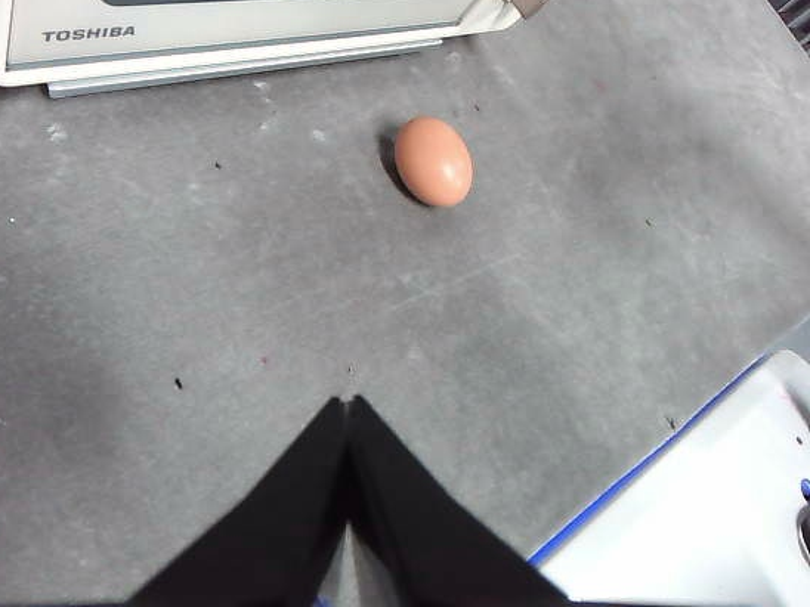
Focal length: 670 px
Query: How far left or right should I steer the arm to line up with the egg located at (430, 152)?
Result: right: 4.8 centimeters
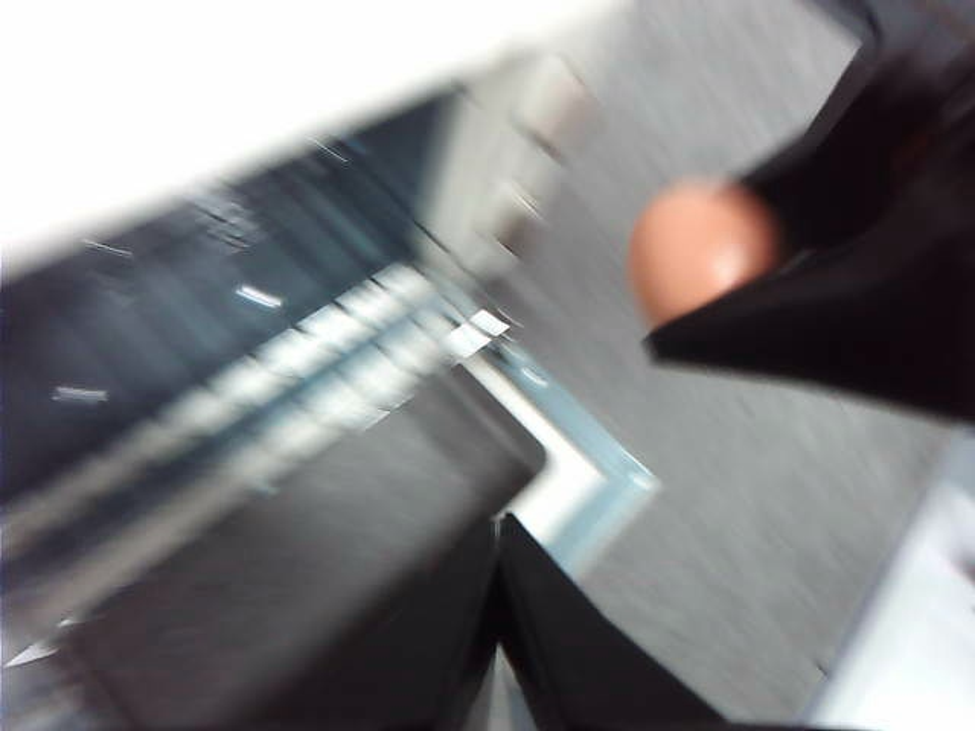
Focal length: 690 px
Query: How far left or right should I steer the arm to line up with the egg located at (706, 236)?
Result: right: 4.4 centimeters
